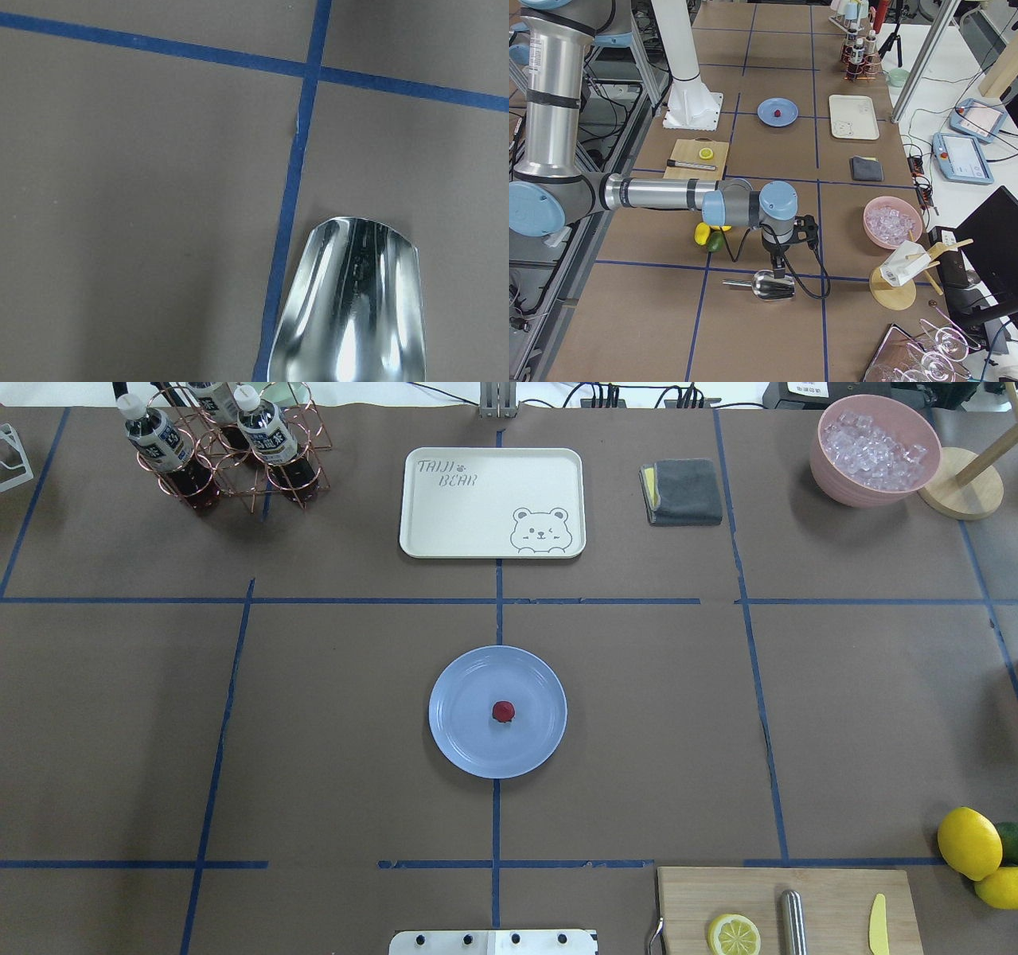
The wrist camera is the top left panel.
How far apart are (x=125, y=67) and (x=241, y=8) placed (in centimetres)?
9.0

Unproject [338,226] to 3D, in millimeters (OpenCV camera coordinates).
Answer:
(57, 24, 325)

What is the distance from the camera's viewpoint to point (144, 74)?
34.2cm

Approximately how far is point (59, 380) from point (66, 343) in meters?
0.026

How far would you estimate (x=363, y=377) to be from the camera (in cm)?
31.0

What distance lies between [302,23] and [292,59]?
26 millimetres

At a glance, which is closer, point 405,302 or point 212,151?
point 405,302

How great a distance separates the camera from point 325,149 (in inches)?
13.21

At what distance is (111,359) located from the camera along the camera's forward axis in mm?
343

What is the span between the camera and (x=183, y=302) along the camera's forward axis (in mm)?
340

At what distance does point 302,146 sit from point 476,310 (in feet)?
0.549

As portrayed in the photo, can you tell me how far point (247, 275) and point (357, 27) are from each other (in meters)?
0.188

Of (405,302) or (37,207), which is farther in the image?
(37,207)

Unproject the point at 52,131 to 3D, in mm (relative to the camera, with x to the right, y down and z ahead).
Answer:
(-139, -41, 345)

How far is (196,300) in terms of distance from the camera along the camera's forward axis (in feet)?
1.115

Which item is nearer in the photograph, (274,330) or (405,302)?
(405,302)

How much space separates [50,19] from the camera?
1.133ft

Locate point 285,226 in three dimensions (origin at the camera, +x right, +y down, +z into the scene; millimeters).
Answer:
(22, 25, 337)

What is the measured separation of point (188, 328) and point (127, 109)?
158 mm

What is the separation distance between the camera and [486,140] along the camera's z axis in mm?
330

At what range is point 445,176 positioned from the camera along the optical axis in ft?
1.087
